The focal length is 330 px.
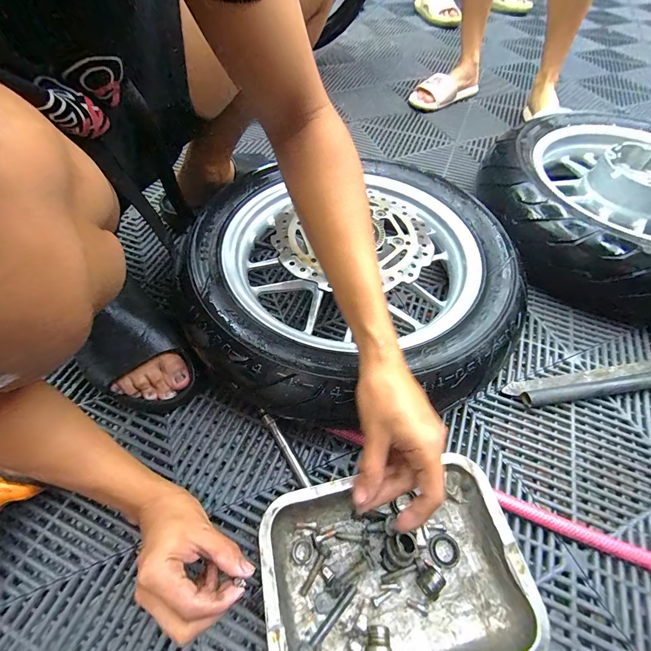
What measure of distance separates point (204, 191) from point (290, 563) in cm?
57.1

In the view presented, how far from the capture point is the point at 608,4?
5.073 ft

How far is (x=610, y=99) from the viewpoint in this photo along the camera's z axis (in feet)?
3.357

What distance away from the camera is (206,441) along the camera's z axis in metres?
0.437

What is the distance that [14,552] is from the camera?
14.24 inches

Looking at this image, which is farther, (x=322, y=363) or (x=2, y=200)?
(x=322, y=363)

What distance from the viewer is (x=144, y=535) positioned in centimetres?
30.1

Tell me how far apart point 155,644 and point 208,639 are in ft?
0.176

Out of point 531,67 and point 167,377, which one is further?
point 531,67

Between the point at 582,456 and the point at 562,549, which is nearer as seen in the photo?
the point at 562,549

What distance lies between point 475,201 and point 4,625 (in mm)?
788

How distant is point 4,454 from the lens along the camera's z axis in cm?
28.8

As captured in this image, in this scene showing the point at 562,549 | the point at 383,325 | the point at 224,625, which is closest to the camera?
the point at 383,325

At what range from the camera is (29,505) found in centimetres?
38.5

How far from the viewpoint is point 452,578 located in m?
0.352

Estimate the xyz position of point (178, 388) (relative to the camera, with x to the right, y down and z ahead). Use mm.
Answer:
(-197, 85, 440)

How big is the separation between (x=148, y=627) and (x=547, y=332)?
25.68 inches

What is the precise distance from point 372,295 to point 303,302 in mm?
276

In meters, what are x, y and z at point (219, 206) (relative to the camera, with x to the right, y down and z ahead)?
(-0.169, -0.189, 0.520)

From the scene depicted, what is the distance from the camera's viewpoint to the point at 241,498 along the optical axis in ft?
1.303

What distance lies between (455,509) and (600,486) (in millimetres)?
193

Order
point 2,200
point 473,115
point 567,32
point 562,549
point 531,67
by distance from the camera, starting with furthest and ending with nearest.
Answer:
point 531,67 > point 473,115 > point 567,32 > point 562,549 > point 2,200

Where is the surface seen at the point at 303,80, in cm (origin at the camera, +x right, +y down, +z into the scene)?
(-1.9, -20.4, 27.2)
